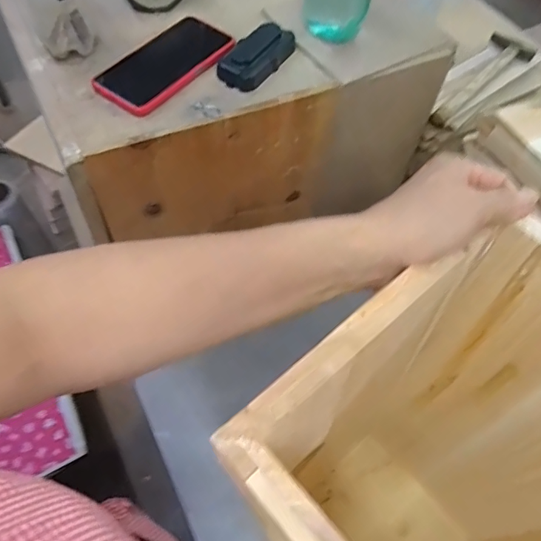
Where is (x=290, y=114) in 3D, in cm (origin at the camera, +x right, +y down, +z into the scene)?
(2.2, -17.1, 53.4)

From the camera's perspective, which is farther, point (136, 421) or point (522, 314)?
point (136, 421)

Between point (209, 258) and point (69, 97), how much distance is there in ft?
1.153

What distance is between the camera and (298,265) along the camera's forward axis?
300 mm

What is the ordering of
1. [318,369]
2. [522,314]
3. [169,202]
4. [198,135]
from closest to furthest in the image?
[318,369]
[522,314]
[198,135]
[169,202]

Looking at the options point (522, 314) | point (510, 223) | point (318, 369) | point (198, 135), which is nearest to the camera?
point (318, 369)

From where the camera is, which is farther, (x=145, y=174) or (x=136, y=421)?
(x=136, y=421)

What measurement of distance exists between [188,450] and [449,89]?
649mm

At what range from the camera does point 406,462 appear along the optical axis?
62.2 centimetres

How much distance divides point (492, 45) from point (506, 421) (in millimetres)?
640

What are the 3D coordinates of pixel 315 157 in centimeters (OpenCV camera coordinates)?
(5.6, -14.3, 61.2)

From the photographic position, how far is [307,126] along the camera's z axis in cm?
56.1

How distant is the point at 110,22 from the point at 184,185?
0.205 metres

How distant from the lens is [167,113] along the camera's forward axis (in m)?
0.528

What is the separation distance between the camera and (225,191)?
1.920 feet

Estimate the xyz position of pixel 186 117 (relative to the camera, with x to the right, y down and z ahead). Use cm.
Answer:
(-8.9, -16.2, 51.4)

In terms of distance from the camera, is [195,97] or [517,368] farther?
[195,97]

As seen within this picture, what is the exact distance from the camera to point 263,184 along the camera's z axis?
1.991 feet

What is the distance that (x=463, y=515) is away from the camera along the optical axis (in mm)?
588

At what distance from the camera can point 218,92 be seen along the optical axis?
21.55 inches

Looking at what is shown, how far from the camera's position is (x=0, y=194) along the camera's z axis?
3.747 ft

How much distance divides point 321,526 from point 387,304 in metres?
0.127

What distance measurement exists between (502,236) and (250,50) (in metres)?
0.365
